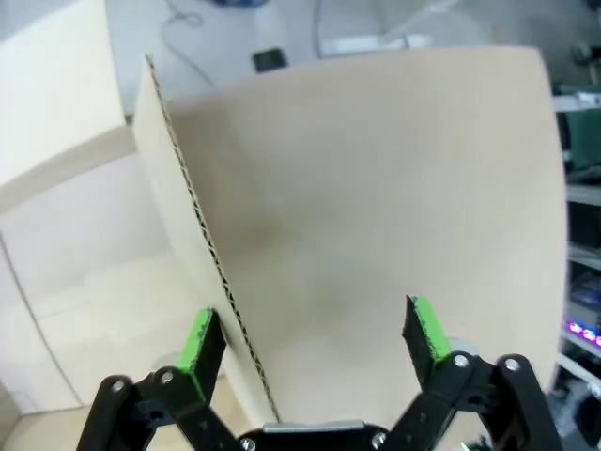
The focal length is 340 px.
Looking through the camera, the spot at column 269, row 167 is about 0.31 metres away.
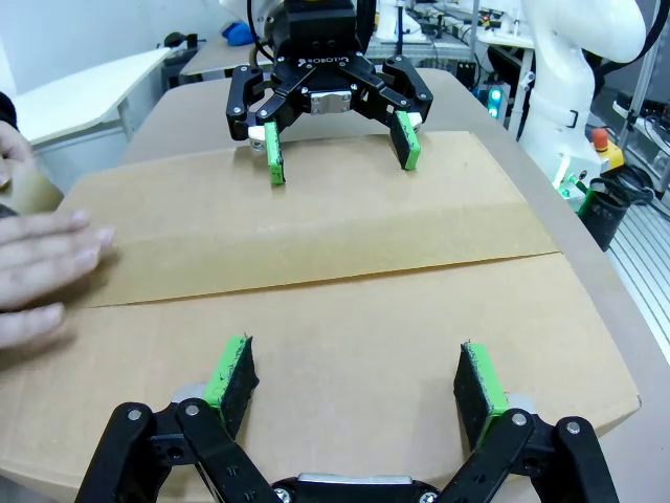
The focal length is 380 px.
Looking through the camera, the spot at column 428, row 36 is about 1.44 metres away.
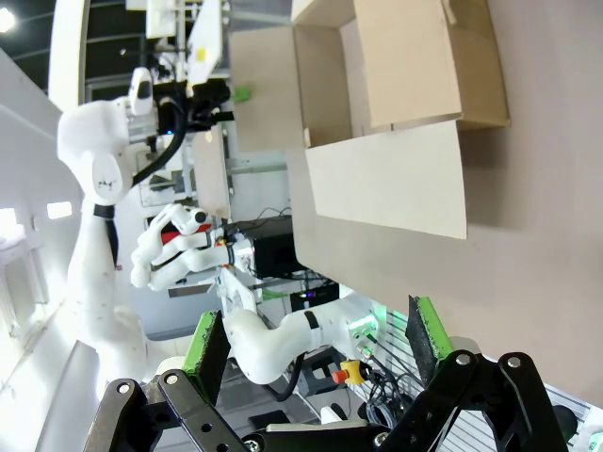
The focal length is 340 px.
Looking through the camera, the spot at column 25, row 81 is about 2.61 metres away.
